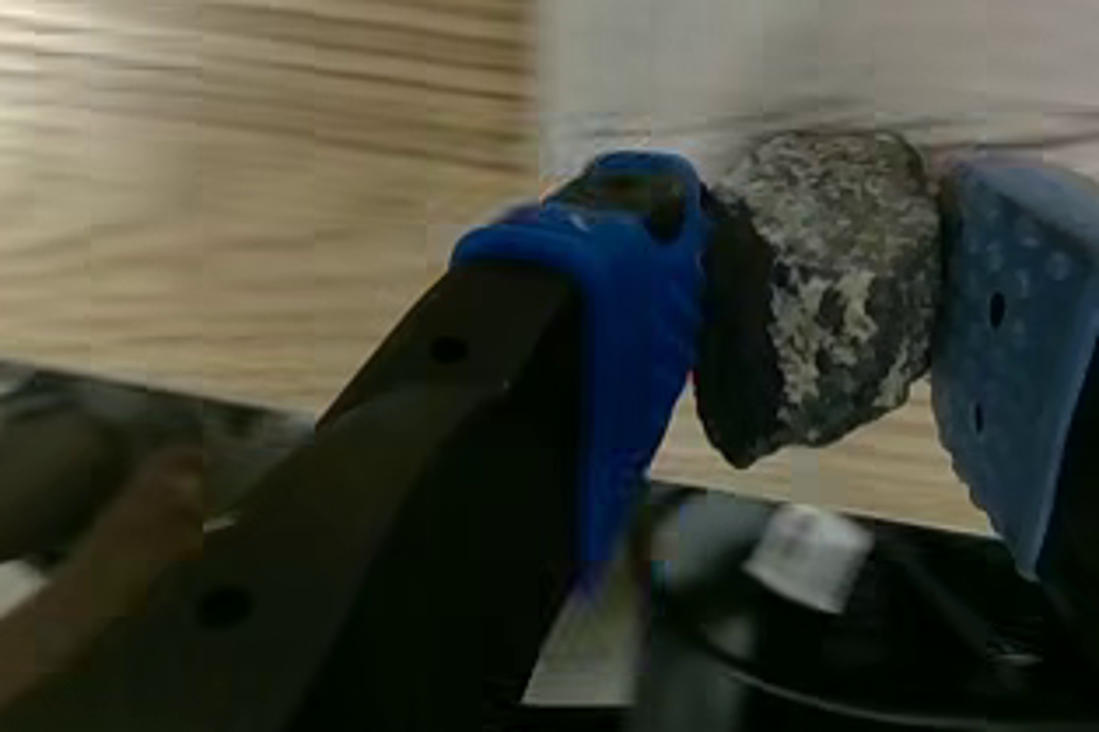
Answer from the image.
The grey-brown speckled mineral near column 827, row 218 — how wide is it in reality?
=> roughly 1.0 inches
